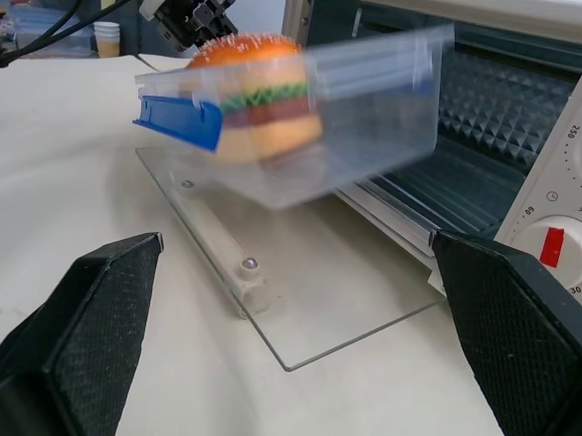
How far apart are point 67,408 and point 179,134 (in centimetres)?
21.4

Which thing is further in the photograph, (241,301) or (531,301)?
(241,301)

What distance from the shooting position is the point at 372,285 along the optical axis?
0.277 m

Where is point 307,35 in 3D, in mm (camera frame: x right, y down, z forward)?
(16, -173, 371)

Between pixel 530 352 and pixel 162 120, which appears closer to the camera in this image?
pixel 530 352

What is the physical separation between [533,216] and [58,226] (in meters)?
0.323

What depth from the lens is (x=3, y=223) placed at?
289mm

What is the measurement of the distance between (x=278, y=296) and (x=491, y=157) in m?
0.204

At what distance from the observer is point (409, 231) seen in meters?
0.286

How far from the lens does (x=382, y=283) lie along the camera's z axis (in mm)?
280

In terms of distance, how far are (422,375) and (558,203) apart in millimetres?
119

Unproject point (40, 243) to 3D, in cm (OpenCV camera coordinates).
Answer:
(-18.0, 1.8, 27.4)

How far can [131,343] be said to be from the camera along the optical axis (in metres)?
0.079

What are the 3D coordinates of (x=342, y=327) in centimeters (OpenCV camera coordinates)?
(3.1, 6.7, 23.9)

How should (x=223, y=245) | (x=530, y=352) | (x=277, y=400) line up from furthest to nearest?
1. (x=223, y=245)
2. (x=277, y=400)
3. (x=530, y=352)

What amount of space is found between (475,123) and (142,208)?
28.0 centimetres

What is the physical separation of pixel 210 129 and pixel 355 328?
0.145 metres

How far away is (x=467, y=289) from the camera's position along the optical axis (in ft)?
0.278

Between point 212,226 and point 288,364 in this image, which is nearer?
point 288,364

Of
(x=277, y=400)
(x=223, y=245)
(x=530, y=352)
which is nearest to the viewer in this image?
(x=530, y=352)

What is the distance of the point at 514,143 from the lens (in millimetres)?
289

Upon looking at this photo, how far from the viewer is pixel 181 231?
0.993 ft

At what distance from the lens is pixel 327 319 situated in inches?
9.59
